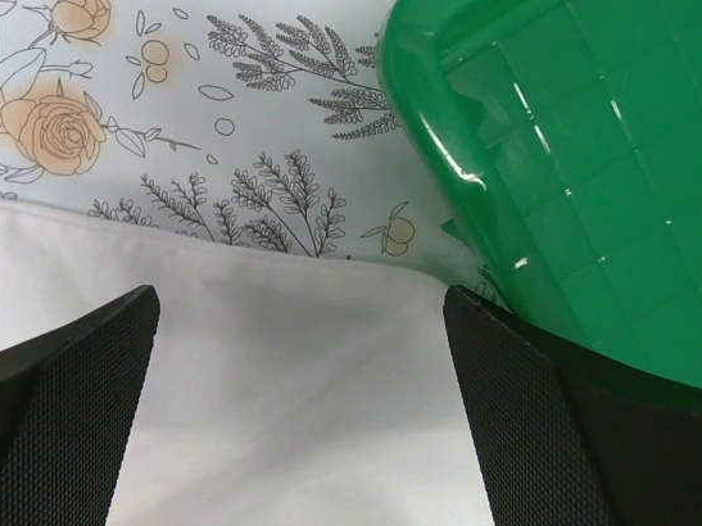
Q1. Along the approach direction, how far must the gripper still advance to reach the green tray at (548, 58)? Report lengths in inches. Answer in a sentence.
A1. In the gripper's forward direction, the gap from the tips to the green tray at (548, 58) measures 2.7in.

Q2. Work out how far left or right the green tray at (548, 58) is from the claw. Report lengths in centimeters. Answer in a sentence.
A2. Relative to the jaws, the side-to-side position of the green tray at (548, 58) is 8.1cm right.

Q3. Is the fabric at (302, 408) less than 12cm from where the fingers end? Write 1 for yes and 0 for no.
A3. 1

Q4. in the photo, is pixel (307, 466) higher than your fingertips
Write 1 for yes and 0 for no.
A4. 0.

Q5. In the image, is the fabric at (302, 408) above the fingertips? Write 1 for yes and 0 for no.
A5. 0.

